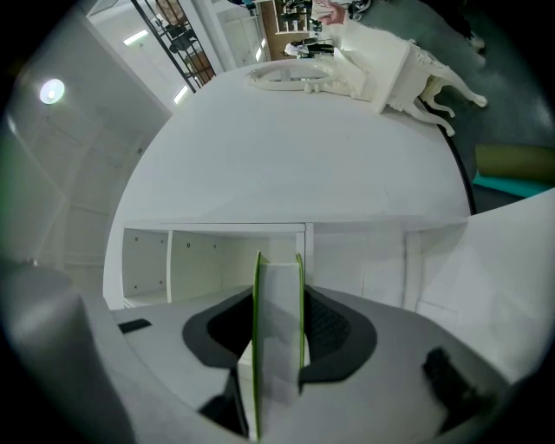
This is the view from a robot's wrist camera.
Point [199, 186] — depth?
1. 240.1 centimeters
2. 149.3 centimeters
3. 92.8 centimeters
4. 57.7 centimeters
4
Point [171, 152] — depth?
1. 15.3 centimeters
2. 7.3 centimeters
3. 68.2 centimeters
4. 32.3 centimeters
3
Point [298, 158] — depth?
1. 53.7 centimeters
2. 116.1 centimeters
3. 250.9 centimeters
1
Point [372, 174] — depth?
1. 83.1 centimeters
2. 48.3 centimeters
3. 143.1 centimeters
2
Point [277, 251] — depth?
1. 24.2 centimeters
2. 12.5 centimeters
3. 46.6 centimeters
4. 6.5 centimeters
3
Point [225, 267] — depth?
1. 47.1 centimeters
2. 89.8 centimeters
1
